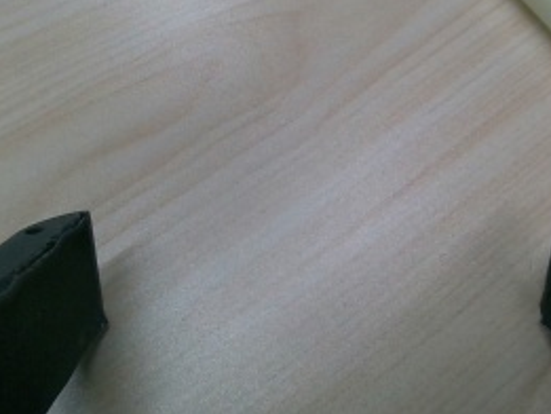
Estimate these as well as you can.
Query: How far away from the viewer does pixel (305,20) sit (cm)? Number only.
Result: 13.7
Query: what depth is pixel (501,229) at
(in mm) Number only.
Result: 108
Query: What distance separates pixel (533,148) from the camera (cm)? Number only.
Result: 11.8
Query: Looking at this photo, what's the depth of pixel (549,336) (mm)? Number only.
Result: 97
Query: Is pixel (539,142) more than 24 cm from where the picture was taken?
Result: no
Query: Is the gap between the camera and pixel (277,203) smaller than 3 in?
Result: no
